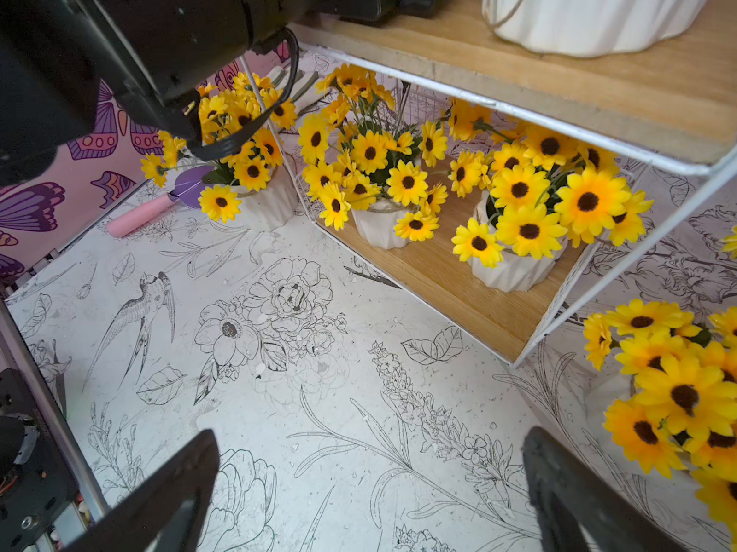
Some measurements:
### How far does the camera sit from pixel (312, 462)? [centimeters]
30 centimeters

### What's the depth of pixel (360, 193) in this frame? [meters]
0.29 meters

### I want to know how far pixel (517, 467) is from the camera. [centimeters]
28 centimeters

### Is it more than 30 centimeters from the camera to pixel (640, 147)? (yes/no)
no

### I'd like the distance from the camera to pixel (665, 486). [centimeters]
26 centimeters

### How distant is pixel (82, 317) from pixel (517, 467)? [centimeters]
55 centimeters

